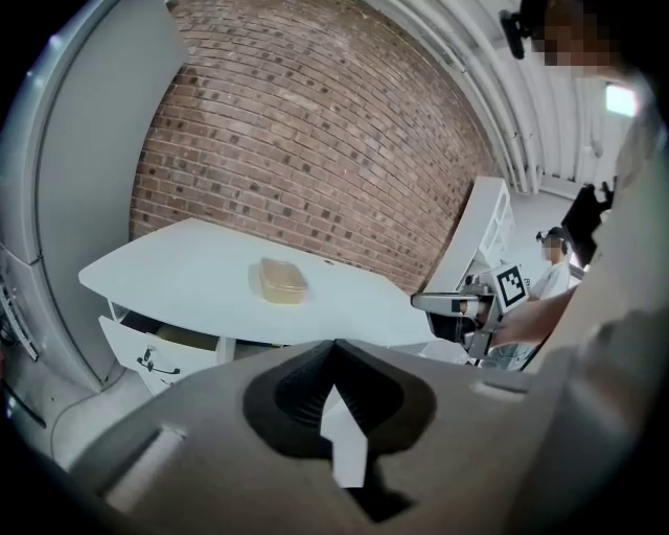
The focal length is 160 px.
Does point <280, 268> appear closer to the camera than point <277, 157> in this picture?
a) Yes
b) No
a
How far does the camera sit from point <313, 294>?
a) 76.9 centimeters
b) 48.7 centimeters
b
With point <314, 351> as zero, what's the depth of point <290, 263>?
a) 21.4 centimeters
b) 41.4 centimeters
b
